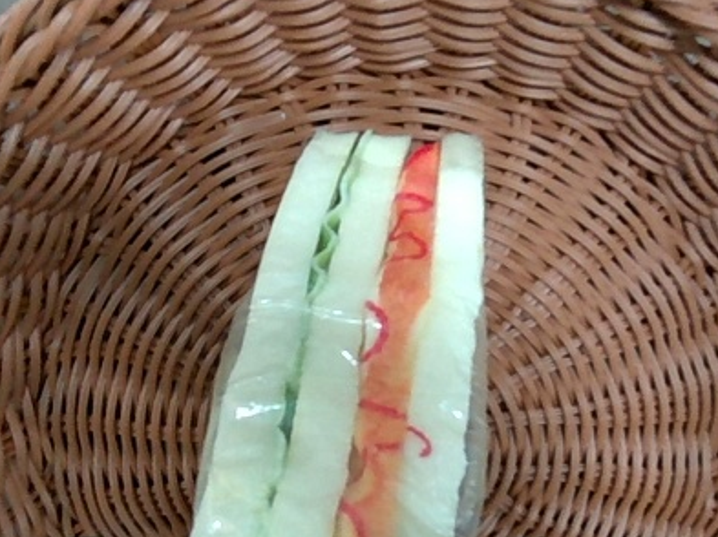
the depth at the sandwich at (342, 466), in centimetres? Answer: Roughly 13.2 centimetres from the viewpoint.
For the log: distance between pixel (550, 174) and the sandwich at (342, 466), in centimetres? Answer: Looks like 11.7 centimetres.
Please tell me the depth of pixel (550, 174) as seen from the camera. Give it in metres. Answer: 0.209 metres, roughly.
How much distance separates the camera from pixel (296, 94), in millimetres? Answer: It's about 206 millimetres away.
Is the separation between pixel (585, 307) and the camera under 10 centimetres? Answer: No.
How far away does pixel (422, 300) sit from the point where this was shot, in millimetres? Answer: Roughly 154 millimetres.
